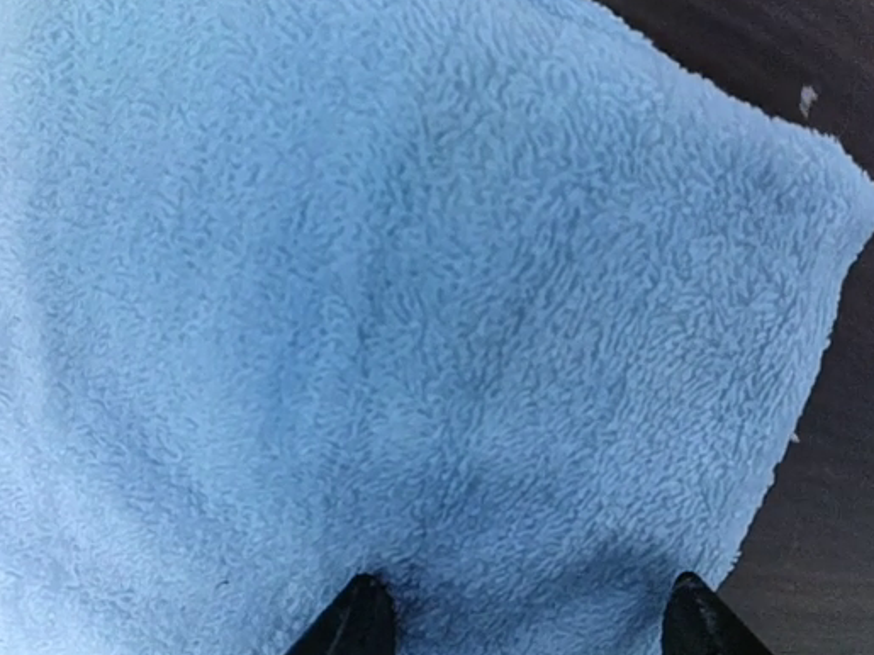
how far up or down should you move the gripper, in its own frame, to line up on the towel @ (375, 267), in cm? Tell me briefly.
Move 5.9 cm up.
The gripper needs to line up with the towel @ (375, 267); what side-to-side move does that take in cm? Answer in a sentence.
With respect to the gripper tips, the lateral displacement of the towel @ (375, 267) is 2.1 cm to the left.
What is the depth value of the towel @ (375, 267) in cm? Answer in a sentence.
The towel @ (375, 267) has a depth from the camera of 7.9 cm.
